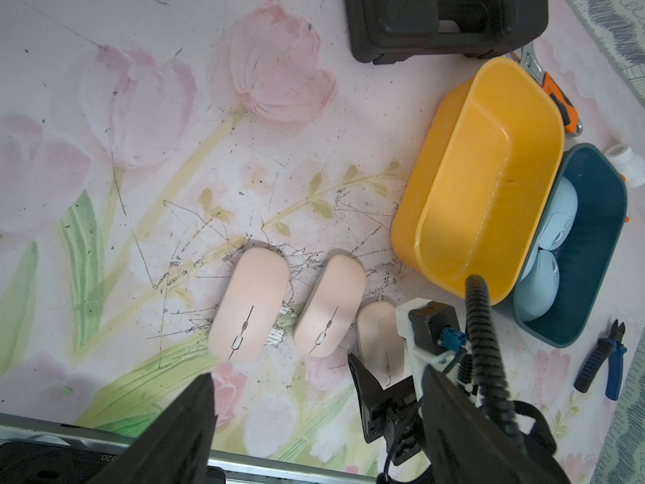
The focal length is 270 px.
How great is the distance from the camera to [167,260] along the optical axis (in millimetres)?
256

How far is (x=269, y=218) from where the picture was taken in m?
0.285

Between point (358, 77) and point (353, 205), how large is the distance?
134 millimetres

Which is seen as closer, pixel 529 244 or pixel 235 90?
pixel 235 90

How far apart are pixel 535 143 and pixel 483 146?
0.200 ft

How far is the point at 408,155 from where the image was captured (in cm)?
33.5

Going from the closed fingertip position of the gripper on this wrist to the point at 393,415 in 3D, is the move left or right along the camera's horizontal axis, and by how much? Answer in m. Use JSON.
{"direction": "right", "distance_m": 0.064}

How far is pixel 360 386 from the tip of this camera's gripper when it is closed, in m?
0.201

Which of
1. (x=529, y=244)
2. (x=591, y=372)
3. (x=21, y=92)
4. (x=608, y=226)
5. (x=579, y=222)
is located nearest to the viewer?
(x=21, y=92)

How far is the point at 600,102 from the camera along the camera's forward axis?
0.454 metres

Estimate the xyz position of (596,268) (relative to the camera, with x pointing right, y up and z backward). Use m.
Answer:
(0.400, -0.036, -0.399)

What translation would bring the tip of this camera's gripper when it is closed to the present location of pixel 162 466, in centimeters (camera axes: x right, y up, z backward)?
(-3.9, -0.3, 2.9)

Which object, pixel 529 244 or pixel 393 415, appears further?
pixel 529 244

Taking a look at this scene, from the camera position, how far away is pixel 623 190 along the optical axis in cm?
38.9

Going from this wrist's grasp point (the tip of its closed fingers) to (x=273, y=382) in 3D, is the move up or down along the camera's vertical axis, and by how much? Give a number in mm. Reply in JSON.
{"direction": "down", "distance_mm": 99}

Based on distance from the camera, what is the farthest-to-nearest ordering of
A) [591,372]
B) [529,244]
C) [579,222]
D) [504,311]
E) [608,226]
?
[591,372]
[579,222]
[608,226]
[504,311]
[529,244]

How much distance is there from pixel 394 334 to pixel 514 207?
0.223 metres

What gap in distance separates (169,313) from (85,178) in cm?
13.2

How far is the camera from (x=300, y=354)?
31.4 cm

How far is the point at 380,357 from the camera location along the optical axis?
0.321 metres

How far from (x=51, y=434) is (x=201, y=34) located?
36.1 centimetres

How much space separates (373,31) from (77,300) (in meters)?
0.349

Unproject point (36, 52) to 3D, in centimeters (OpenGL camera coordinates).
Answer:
(-22.6, 14.0, -20.8)

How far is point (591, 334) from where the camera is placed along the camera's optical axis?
51.1 centimetres

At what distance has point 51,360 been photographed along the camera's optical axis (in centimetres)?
23.3

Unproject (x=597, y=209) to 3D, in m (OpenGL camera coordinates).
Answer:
(0.421, 0.046, -0.417)

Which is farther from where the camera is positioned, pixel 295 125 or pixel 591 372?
pixel 591 372
